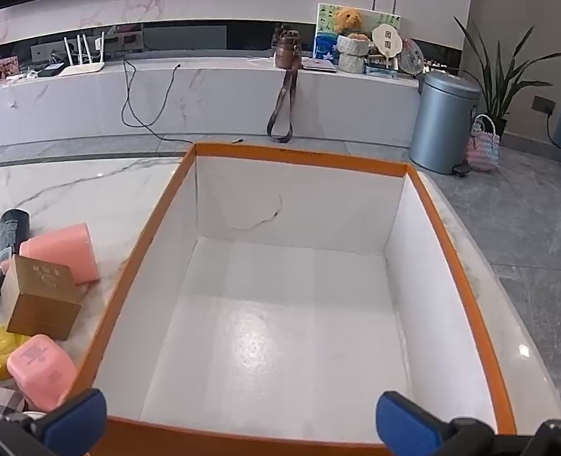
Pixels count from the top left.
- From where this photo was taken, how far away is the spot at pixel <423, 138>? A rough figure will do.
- That's 165 centimeters.
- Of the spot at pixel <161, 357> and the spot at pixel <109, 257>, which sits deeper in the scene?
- Probably the spot at pixel <109, 257>.
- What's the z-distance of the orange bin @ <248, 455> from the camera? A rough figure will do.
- It's about 16 centimeters away.
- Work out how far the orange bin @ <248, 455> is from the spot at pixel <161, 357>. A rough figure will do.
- Roughly 17 centimeters.
